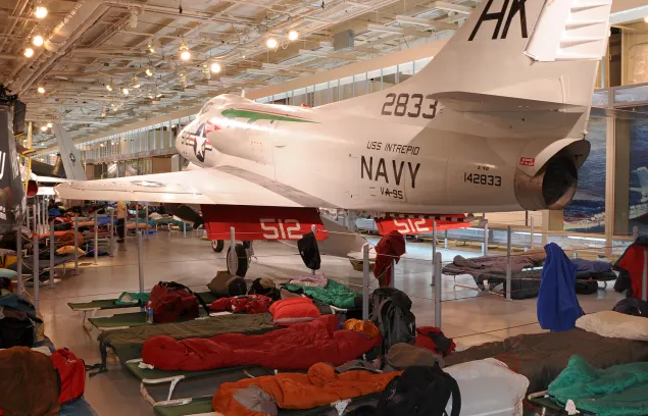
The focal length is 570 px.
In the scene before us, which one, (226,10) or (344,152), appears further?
(226,10)

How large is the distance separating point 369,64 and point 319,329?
1189 centimetres

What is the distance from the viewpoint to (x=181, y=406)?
3720 millimetres

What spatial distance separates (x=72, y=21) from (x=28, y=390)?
34.4 ft

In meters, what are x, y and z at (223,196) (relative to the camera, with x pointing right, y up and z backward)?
(-1.51, 0.18, -8.55)

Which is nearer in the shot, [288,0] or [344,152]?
[344,152]

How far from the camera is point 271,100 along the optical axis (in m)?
22.1

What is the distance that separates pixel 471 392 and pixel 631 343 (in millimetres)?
1989

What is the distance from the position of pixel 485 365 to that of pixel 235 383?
165cm

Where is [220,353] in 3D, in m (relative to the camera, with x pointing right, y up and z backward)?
(-0.82, -1.15, -4.51)

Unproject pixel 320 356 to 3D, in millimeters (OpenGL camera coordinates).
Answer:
(-27, -1206, -4659)

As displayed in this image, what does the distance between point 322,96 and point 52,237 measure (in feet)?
38.5

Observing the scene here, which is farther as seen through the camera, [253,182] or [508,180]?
[253,182]

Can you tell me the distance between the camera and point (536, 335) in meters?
5.03

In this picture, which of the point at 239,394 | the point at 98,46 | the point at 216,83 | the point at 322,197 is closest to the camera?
the point at 239,394

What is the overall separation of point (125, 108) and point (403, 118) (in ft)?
83.4

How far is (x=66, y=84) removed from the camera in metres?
21.9

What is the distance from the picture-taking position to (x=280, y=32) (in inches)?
536

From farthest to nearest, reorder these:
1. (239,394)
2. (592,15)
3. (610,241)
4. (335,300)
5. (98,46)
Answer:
(98,46) → (610,241) → (335,300) → (592,15) → (239,394)

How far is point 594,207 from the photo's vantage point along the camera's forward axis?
12.1m

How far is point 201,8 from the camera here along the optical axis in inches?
555

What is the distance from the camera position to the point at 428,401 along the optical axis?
3312mm

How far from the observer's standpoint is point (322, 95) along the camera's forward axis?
62.2ft
